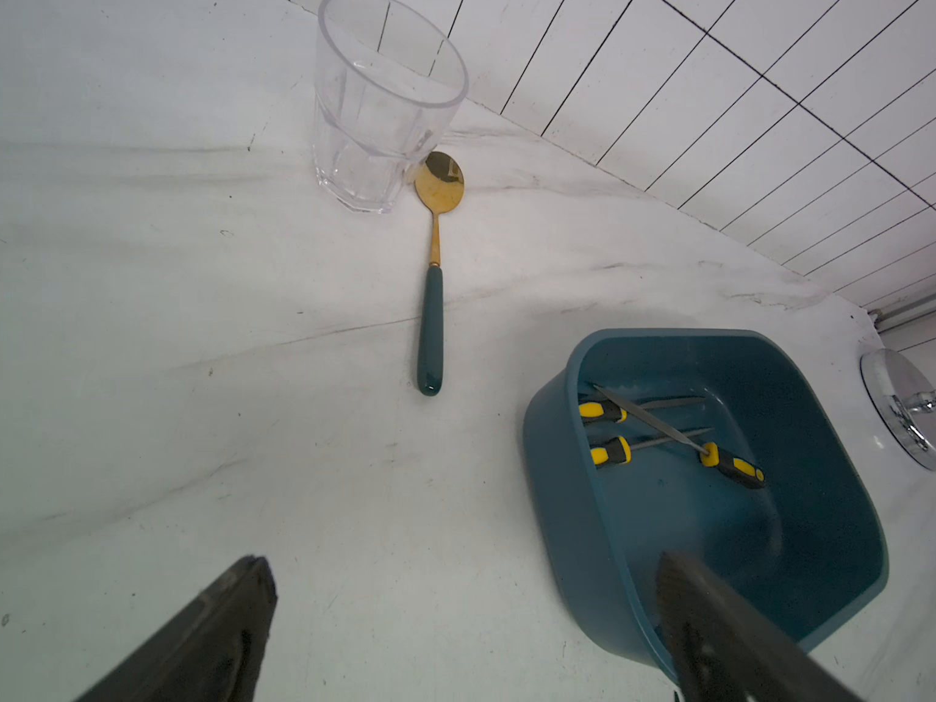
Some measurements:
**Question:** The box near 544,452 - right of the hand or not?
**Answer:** Yes

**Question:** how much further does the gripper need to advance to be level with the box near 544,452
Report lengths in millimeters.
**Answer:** Approx. 111 mm

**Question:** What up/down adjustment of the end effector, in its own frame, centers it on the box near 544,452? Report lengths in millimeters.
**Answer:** 65 mm down

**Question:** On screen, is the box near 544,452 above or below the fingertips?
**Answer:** Above

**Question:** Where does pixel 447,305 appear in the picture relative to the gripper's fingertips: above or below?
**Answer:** Above

